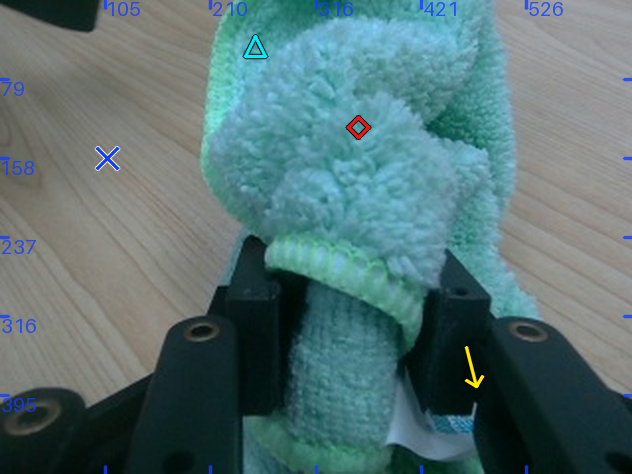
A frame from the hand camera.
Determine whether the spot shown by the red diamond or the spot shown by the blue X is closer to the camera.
spot shown by the red diamond
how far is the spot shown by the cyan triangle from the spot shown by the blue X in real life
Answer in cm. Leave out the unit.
12.2
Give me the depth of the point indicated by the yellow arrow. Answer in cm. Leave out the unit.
7.3
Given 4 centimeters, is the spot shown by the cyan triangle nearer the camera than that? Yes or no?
No.
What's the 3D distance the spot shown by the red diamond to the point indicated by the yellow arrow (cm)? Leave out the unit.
4.8
